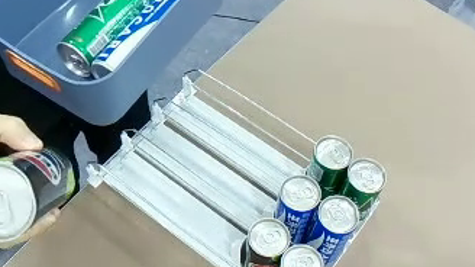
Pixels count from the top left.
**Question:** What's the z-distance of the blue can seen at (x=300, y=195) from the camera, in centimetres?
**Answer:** It's roughly 62.9cm from the lens.

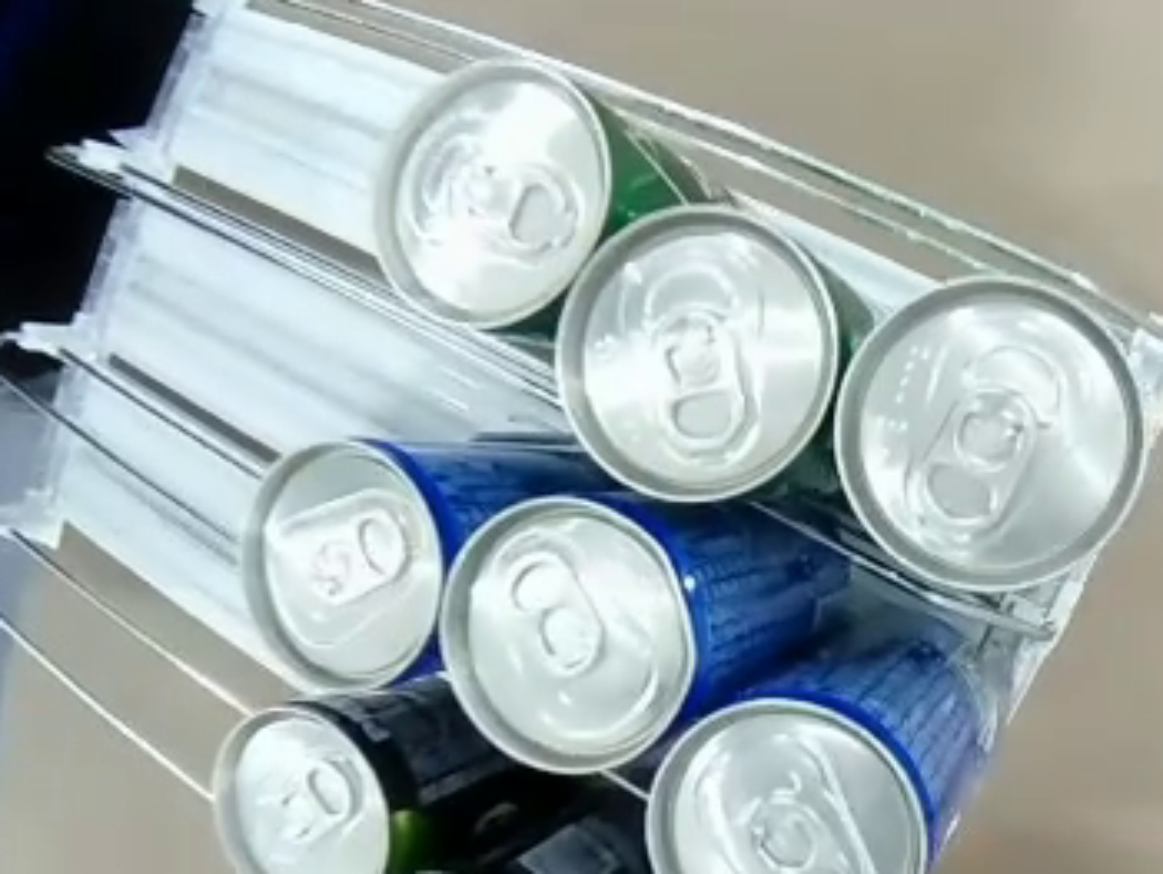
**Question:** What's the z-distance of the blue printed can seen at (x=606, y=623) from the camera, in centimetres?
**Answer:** It's roughly 21.7cm from the lens.

